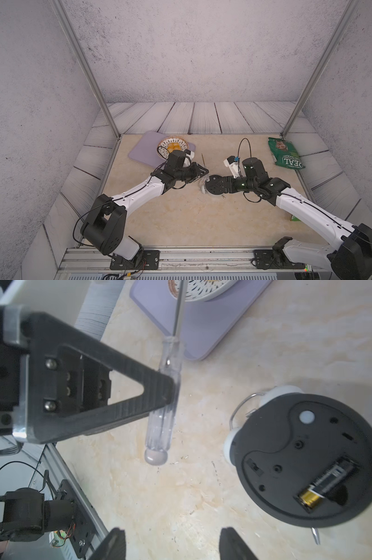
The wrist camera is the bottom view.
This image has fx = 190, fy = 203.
The alarm at <308, 446> — how far ahead of the fingertips along the approach axis?
=> 8.1 cm.
Tell me whether the alarm at <308, 446> is left or right of the end effector.
=> Right.
